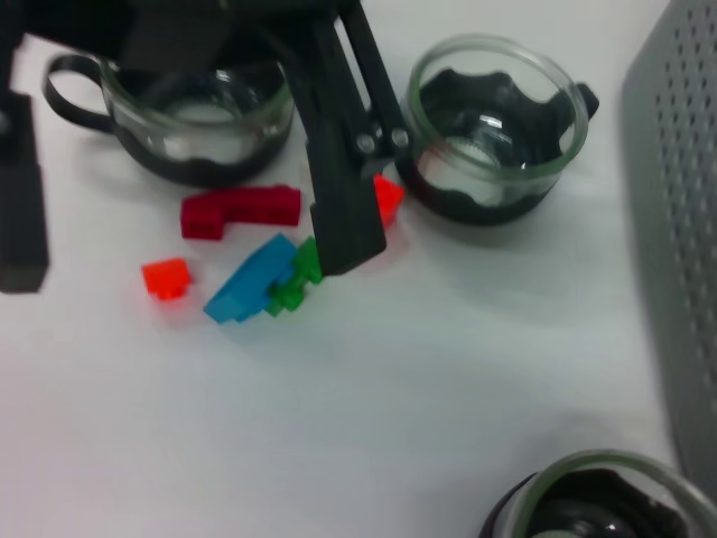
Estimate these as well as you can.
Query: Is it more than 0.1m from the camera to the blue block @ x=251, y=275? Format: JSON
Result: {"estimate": true}
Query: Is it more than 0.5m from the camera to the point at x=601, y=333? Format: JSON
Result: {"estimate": false}
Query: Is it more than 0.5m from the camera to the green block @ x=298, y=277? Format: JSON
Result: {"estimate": false}
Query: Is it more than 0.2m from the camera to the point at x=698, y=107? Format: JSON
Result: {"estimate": true}
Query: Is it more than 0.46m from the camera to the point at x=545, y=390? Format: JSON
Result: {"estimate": false}
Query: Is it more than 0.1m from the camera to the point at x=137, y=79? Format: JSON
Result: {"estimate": true}
